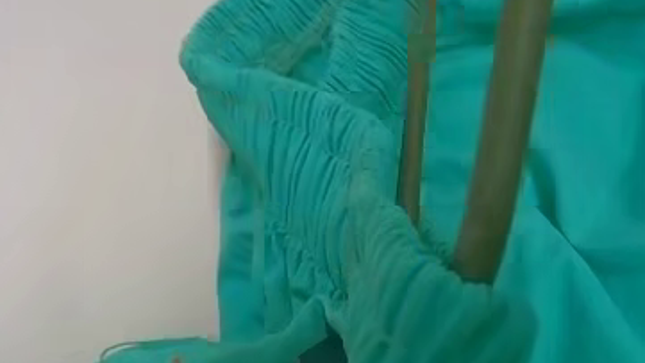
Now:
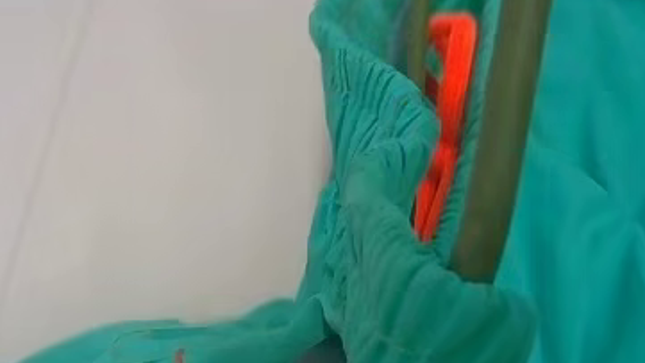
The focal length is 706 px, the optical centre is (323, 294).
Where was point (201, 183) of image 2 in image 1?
[115, 206]
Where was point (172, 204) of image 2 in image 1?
[87, 234]
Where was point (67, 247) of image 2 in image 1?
out of view
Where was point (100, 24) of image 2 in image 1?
out of view
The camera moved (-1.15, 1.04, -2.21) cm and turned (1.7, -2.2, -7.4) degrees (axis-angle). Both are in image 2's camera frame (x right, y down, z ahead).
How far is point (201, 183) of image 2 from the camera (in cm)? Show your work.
In image 1: (115, 206)
Lens distortion: small
With the camera's turn undone = (115, 206) rotated by (-1.7, 2.2, 7.4) degrees = (156, 204)
Shift in x = 156 − 201 = -45 px
Pixels from centre = 156 − 323 = -167 px
Depth = (focal length × move right − pixels from centre × move ahead) / shift = (706 × (-1.15) − (-167) × (-2.21)) / (-45) = (-811.9 − 369.07) / (-45) = -1180.97 / (-45) = 26.2 cm
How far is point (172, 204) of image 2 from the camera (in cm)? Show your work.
In image 1: (87, 234)
Lens distortion: small
With the camera's turn undone = (87, 234) rotated by (-1.7, 2.2, 7.4) degrees = (125, 228)
Shift in x = 125 − 172 = -47 px
Pixels from centre = 125 − 323 = -198 px
Depth = (focal length × move right − pixels from centre × move ahead) / shift = (706 × (-1.15) − (-198) × (-2.21)) / (-47) = (-811.9 − 437.58) / (-47) = -1249.48 / (-47) = 26.6 cm
